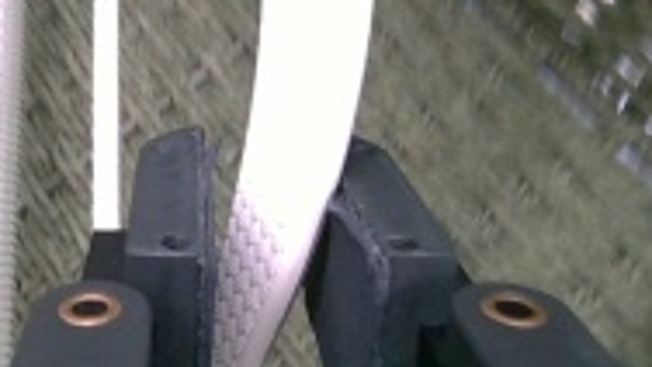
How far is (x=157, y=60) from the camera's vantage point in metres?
0.207

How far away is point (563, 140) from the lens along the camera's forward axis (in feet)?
0.670

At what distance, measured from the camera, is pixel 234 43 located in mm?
208

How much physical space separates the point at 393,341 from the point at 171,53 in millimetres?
147

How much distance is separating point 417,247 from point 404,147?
4.89 inches

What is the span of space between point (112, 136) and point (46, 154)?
2.0 centimetres

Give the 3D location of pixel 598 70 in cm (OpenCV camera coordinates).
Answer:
(6.5, -2.8, 20.0)

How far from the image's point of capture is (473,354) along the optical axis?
0.069 metres

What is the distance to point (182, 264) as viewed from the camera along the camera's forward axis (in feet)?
0.246

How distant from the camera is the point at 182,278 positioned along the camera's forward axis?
0.246ft

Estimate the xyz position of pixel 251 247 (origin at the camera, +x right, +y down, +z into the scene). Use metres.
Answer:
(-0.009, 0.008, 0.090)

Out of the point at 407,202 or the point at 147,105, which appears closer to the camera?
the point at 407,202

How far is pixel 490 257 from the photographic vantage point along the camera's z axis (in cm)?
19.5

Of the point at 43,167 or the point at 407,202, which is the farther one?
the point at 43,167

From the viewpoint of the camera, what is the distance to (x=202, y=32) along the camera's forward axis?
20.9cm

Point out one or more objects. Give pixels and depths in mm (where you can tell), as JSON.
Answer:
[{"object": "thin straight bar", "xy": [12, 60], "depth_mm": 204}, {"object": "white hanger", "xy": [293, 46]}]
